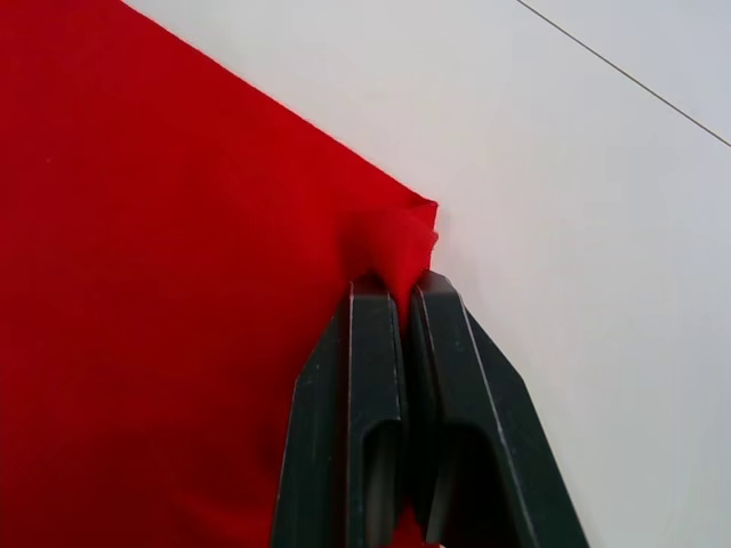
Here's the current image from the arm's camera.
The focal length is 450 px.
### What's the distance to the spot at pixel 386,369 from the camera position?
About 6.1 centimeters.

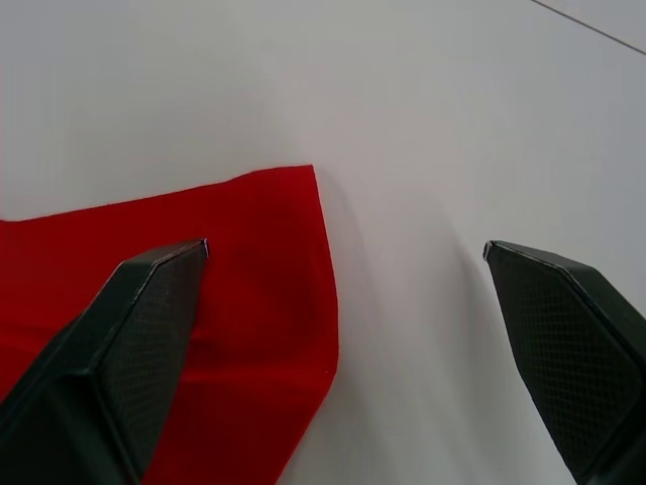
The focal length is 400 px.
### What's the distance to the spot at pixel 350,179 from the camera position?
About 12.0 centimeters.

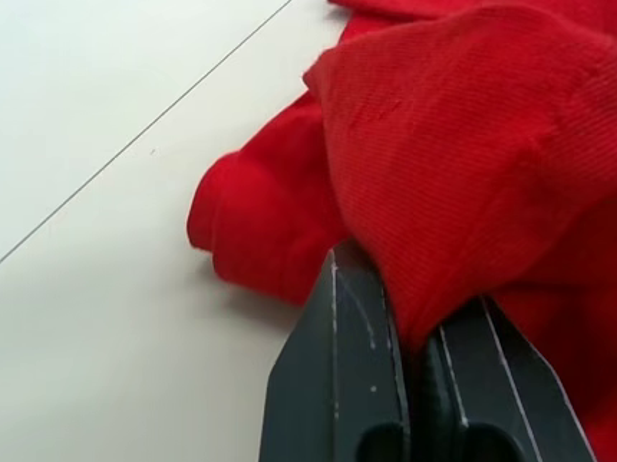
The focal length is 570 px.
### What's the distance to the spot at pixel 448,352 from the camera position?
About 6.3 centimeters.

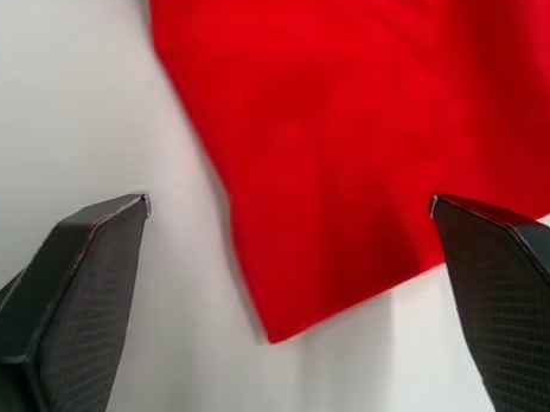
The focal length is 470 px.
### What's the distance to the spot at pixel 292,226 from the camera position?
About 10.6 centimeters.

